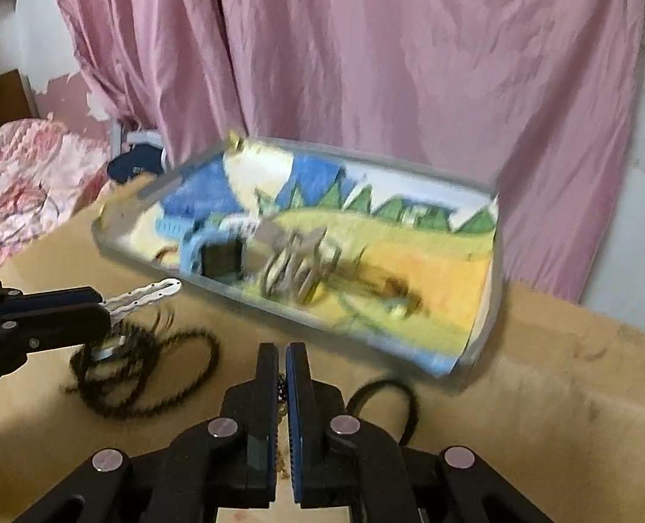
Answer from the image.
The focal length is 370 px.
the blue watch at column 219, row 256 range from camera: 27.4 cm.
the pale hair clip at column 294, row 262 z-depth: 25.7 cm.
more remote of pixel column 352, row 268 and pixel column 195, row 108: Pixel column 195, row 108.
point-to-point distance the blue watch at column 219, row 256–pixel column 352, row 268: 10.9 cm.
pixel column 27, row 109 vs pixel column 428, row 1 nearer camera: Pixel column 428, row 1.
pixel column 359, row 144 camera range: 88.5 cm.
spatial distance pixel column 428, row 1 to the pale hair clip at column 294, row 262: 65.7 cm.
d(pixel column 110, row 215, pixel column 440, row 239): 32.4 cm.
